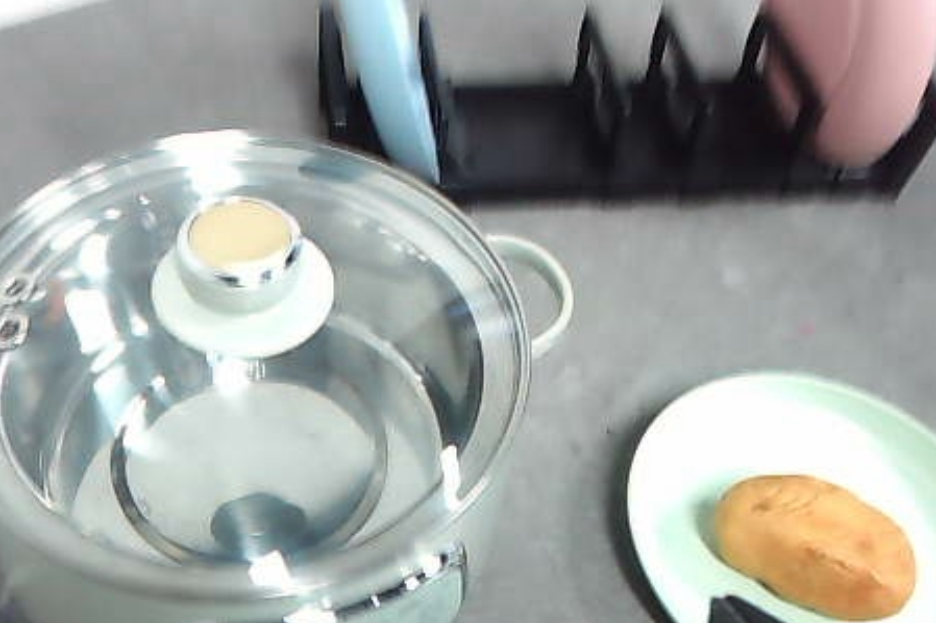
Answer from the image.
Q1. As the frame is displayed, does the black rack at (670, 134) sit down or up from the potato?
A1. up

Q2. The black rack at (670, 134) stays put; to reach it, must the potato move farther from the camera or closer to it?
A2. farther

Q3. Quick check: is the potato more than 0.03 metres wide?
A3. yes

